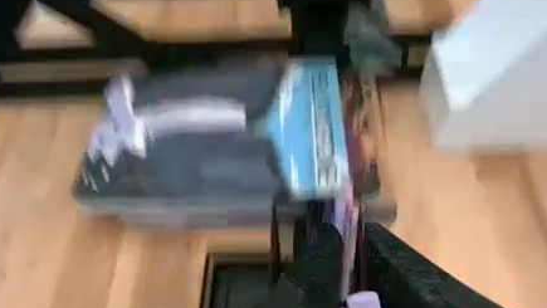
the surface at [426, 133] to the surface at [381, 242] straight line (millimeters): 329
the surface at [372, 92] to the surface at [24, 44] straight line (millimeters): 390
the surface at [265, 161] to the surface at [458, 242] straight line (millimeters): 172
camera-to-surface at [381, 242] distance (millimeters): 89
depth to the surface at [458, 242] (millimeters): 320
nearer item, the surface at [265, 161] vs the surface at [426, 133]: surface at [265, 161]
more distant of the surface at [372, 92] / the surface at [24, 44]: surface at [24, 44]
lens-to-surface at [91, 162] distance (millimeters): 346
